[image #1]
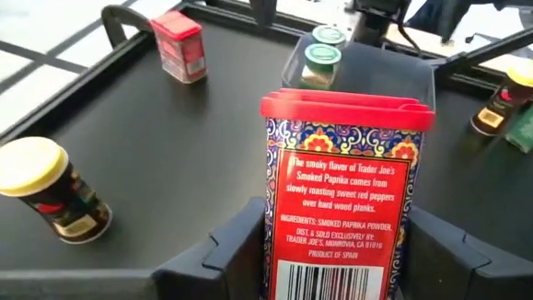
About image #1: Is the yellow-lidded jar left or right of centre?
Left
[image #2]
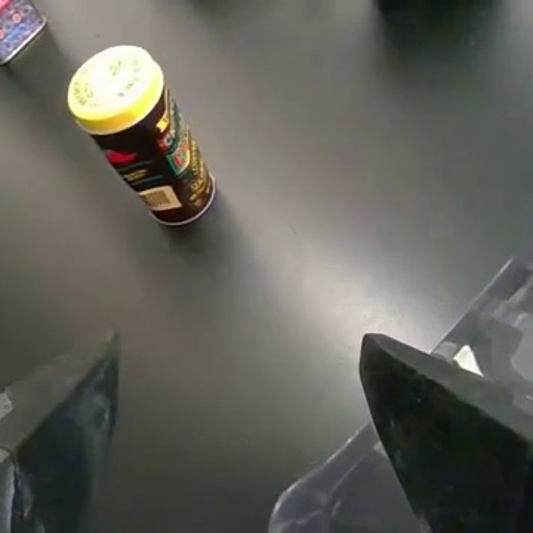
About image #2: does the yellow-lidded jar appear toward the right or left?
Left
